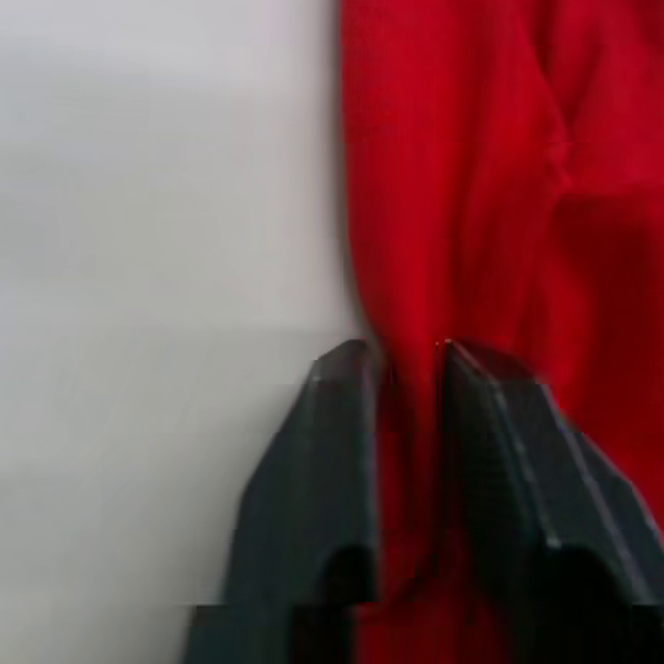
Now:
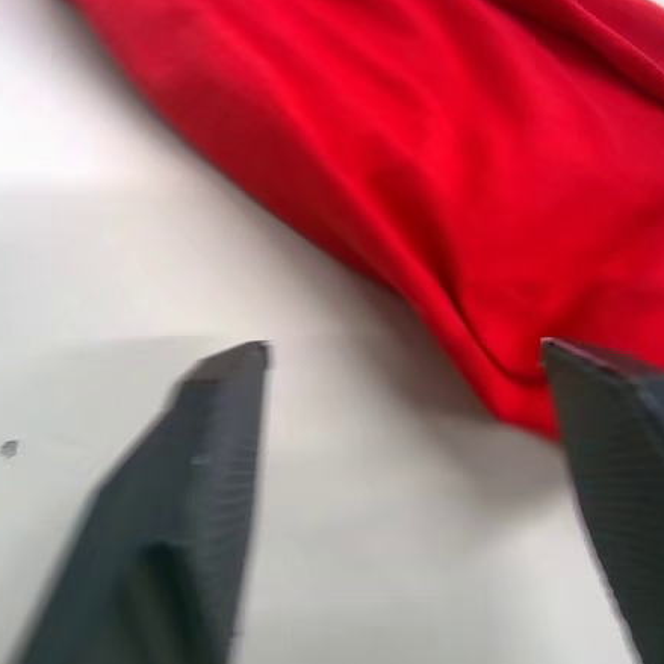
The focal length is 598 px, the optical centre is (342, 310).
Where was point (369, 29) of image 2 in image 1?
out of view
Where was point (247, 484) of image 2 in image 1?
on the gripper
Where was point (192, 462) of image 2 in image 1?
on the gripper
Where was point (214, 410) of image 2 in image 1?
on the gripper
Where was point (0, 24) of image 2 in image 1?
out of view
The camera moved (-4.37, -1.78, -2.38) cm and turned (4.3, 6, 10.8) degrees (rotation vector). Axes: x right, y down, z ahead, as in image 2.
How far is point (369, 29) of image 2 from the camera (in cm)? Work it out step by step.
Same point in image 1: out of view, so can't triangulate
Depth: about 16.1 cm
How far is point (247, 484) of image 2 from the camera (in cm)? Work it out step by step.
Same point in image 1: it moves with the camera, so can't triangulate
Depth: about 7.6 cm
